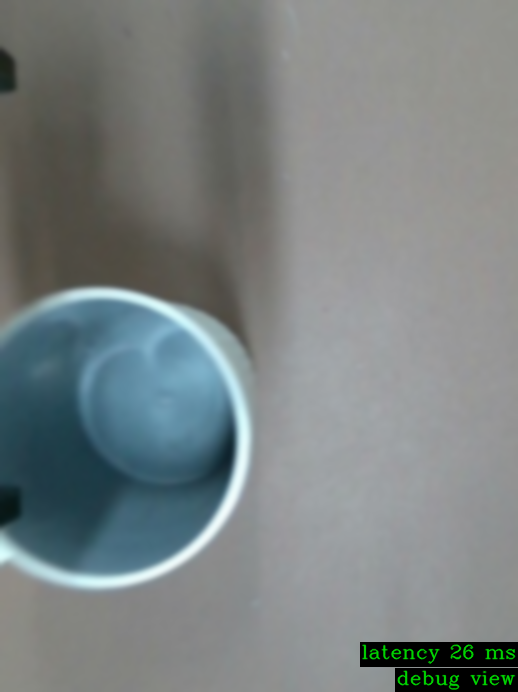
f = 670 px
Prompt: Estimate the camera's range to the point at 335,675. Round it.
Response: roughly 0.28 m

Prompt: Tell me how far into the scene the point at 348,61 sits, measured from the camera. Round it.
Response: roughly 0.27 m

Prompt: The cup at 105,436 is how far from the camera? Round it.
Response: roughly 0.28 m

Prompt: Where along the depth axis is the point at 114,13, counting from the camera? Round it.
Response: roughly 0.27 m

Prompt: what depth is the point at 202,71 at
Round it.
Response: roughly 0.27 m

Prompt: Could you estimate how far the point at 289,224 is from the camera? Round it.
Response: roughly 0.27 m

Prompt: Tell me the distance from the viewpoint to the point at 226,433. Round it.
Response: roughly 0.27 m

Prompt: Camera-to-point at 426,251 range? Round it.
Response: roughly 0.27 m

